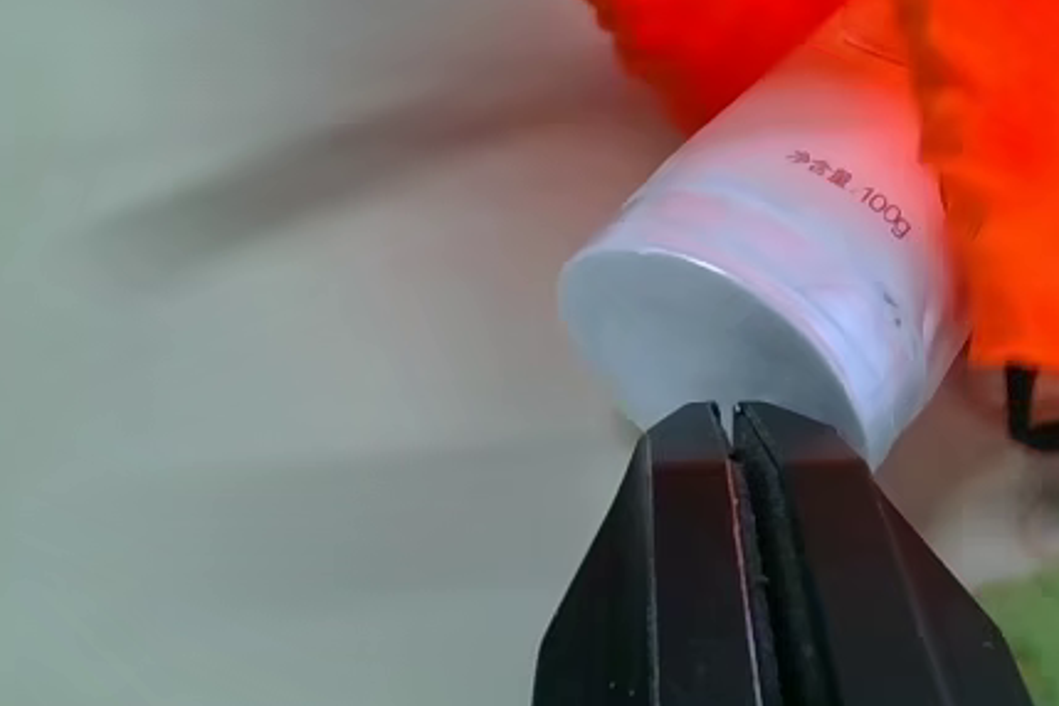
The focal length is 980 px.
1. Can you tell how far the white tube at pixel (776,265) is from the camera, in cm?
10.2
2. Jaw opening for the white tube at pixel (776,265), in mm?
46
